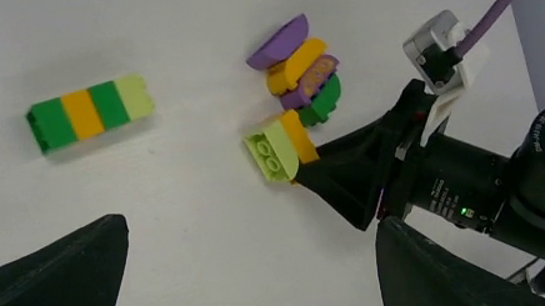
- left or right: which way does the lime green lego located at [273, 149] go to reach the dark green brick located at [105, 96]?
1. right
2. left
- 2.
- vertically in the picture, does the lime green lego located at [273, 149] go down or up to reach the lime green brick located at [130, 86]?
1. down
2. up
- 2.
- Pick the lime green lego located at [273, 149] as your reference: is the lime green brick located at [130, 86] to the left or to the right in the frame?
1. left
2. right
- 1.
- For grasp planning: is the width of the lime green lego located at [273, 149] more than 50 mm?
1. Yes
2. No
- 2.
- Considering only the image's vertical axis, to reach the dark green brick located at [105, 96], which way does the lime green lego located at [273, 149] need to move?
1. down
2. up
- 2.
